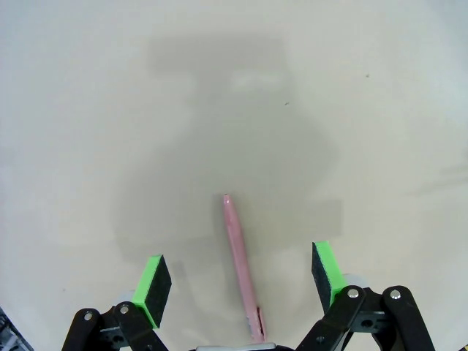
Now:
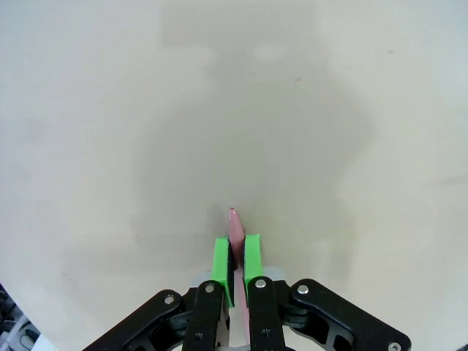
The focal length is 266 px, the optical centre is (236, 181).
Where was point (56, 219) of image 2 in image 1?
[59, 234]
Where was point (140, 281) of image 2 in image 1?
hidden
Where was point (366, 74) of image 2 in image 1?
[348, 96]
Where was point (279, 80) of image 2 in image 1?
[272, 104]
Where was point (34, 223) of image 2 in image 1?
[36, 238]
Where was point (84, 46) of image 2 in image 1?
[94, 69]
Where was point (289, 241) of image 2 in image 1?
[283, 251]
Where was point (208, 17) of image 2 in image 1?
[209, 47]
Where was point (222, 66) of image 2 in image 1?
[222, 92]
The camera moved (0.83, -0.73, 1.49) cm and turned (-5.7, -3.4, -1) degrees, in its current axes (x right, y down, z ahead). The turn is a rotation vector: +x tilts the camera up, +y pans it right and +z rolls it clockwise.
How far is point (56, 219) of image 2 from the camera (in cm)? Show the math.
In image 1: (59, 234)
Lens distortion: too large to triangulate
Estimated depth ≈ 16.7 cm
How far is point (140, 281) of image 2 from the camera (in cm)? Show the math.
In image 1: hidden, so can't triangulate
Estimated depth ≈ 18.5 cm
